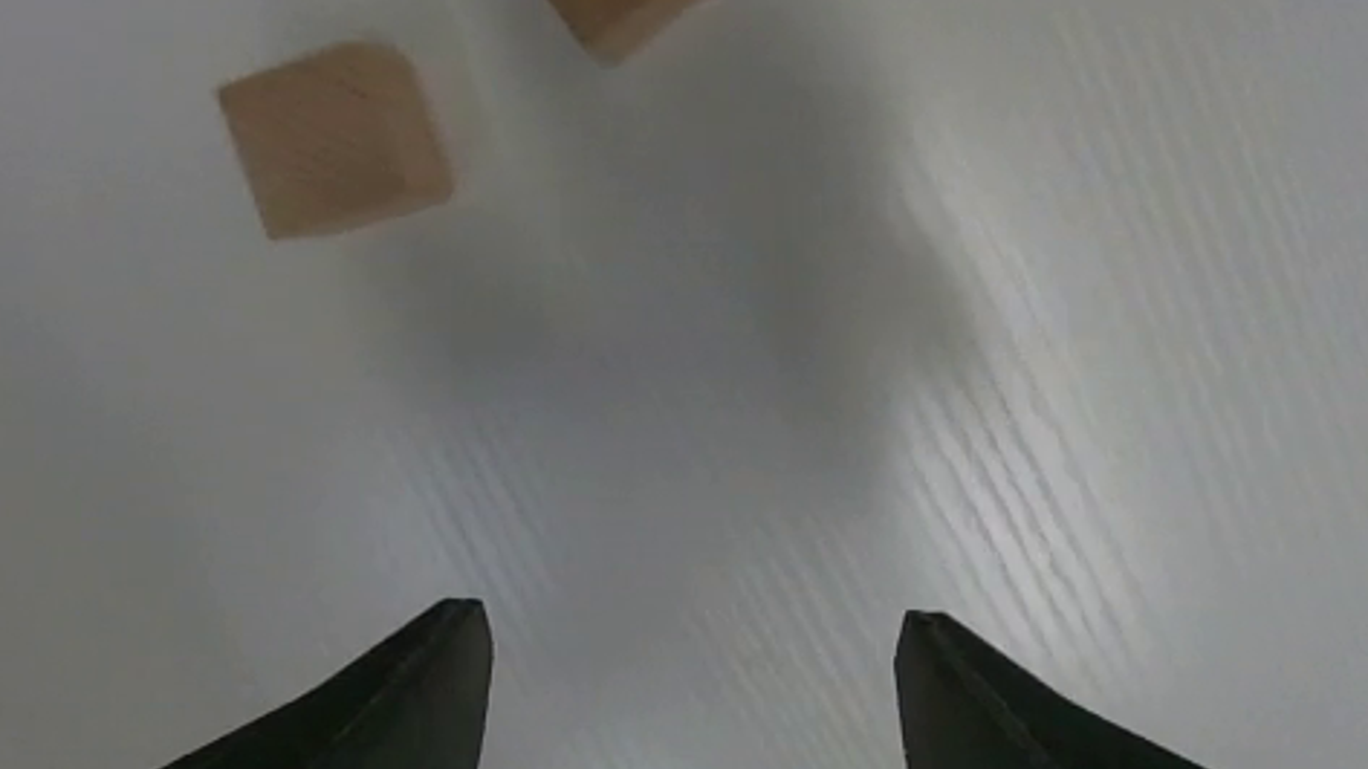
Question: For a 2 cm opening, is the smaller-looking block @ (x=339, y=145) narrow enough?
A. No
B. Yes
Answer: A.

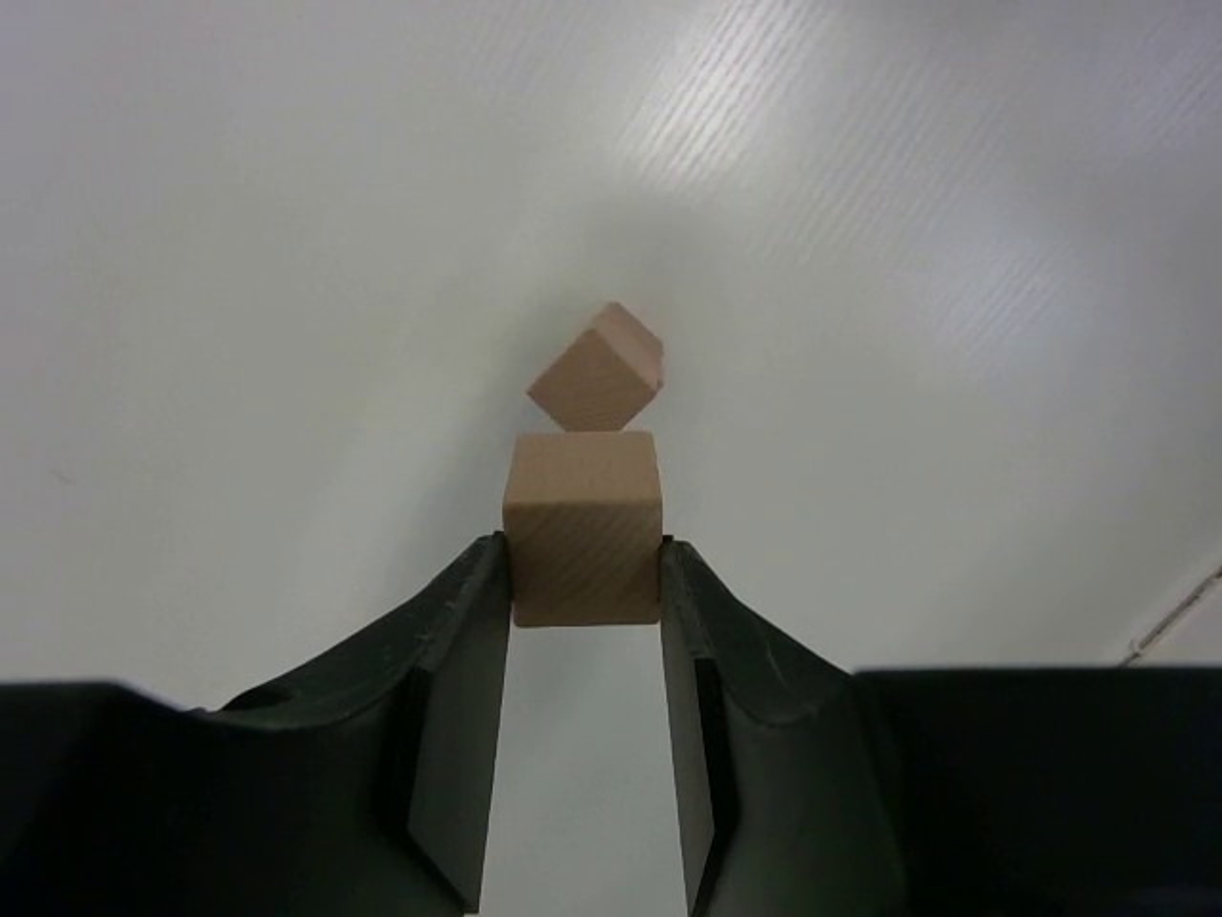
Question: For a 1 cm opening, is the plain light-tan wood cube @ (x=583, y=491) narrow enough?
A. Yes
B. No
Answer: B.

